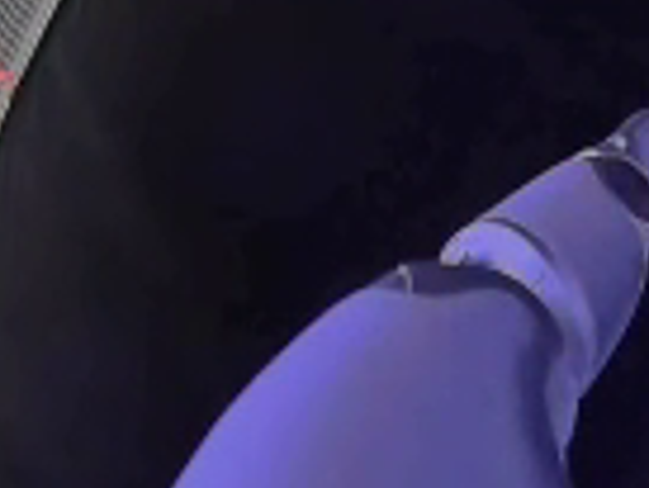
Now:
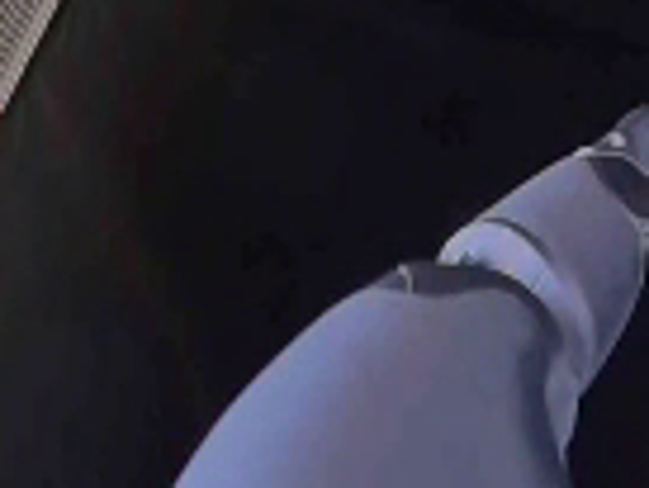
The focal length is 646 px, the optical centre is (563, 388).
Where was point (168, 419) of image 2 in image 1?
[185, 389]
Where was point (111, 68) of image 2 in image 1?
[125, 39]
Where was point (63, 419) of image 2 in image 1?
[81, 390]
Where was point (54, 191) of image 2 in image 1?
[69, 163]
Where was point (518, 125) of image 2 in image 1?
[538, 89]
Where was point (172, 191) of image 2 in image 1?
[188, 160]
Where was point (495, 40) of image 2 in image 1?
[514, 3]
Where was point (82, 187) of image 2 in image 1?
[98, 158]
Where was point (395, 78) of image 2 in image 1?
[413, 42]
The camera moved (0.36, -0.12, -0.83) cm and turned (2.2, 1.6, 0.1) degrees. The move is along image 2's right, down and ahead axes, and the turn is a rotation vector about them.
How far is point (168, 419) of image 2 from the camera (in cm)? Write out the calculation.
Same point in image 1: (185, 389)
Lens distortion: too large to triangulate
Depth by eye ≈ 73.5 cm
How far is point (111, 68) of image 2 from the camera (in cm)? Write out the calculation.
Same point in image 1: (125, 39)
Lens distortion: too large to triangulate
Depth by eye ≈ 91.6 cm
